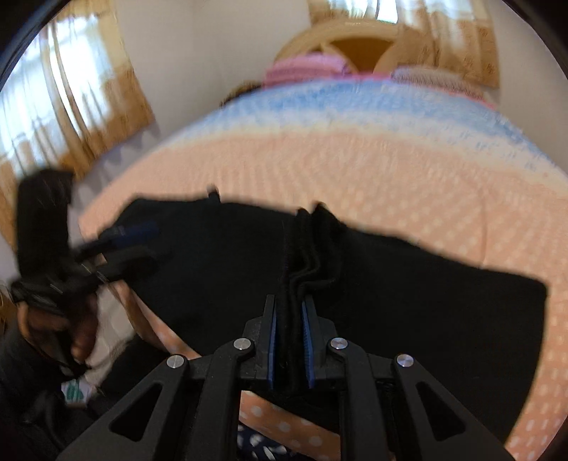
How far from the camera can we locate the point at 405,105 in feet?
1.647

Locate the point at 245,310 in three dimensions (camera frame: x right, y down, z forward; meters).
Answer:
(-0.031, 0.051, 0.161)

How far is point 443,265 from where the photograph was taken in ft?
0.434

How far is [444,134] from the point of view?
33.1 centimetres

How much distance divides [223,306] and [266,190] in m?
0.160

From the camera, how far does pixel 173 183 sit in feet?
1.350

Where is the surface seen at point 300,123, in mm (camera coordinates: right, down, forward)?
(36, -299, 482)

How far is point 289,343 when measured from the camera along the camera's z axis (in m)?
0.097

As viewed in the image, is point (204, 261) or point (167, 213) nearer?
point (204, 261)

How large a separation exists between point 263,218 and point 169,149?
2.233ft

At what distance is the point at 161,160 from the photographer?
22.92 inches

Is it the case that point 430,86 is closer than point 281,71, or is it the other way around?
point 430,86

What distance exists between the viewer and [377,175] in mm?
245

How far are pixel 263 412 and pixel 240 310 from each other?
82 mm

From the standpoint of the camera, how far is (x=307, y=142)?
0.379 metres

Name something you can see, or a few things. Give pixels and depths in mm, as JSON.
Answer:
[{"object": "pants", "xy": [309, 248], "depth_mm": 131}]

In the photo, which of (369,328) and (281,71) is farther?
(281,71)

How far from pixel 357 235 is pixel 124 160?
71.84 inches
